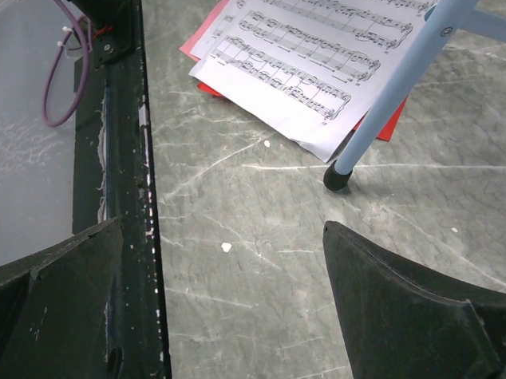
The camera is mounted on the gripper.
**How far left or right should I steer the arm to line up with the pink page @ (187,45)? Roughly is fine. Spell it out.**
left by fifty-three millimetres

